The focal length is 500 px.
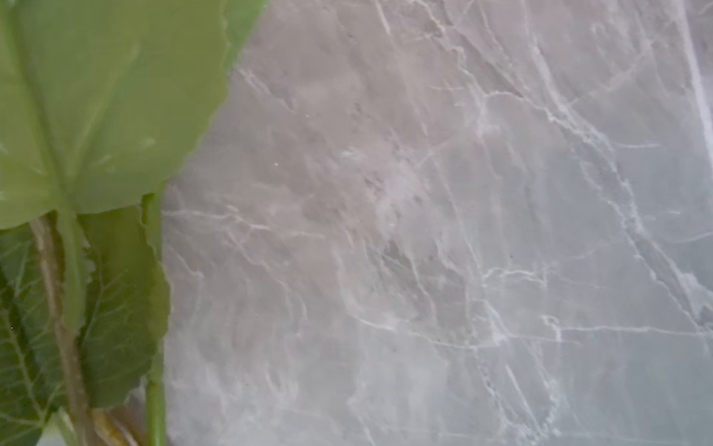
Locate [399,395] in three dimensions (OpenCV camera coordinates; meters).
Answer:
(0.010, 0.048, 0.161)

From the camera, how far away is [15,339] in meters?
0.095

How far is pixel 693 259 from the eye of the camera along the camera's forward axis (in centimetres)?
21.0

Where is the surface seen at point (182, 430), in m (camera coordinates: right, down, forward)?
(-0.048, 0.054, 0.132)

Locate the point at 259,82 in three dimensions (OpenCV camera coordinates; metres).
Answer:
(-0.029, -0.039, 0.144)

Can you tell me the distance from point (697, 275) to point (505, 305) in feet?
0.238

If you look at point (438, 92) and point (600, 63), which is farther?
point (600, 63)

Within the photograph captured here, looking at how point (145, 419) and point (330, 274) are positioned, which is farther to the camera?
point (330, 274)

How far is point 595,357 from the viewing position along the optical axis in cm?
19.2

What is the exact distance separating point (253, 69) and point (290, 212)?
0.041m

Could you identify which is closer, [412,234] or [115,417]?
[115,417]

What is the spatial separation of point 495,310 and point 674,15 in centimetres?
11.7

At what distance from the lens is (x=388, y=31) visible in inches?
6.41

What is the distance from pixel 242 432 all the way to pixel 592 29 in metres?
0.167

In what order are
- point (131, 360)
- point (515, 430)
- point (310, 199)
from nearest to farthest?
point (131, 360)
point (310, 199)
point (515, 430)

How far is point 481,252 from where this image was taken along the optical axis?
175 millimetres

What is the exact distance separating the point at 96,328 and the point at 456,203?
0.114m

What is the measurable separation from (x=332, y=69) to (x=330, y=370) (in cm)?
8.4

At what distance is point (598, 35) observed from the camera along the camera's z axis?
196 mm

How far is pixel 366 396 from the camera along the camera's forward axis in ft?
0.512

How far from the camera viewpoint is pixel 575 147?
0.626 ft

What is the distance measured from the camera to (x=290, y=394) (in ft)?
0.478

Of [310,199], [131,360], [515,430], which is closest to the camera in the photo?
[131,360]
